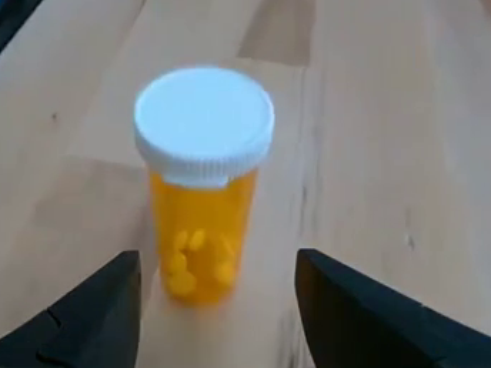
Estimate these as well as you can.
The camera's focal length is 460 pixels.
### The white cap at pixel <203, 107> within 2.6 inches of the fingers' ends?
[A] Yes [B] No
A

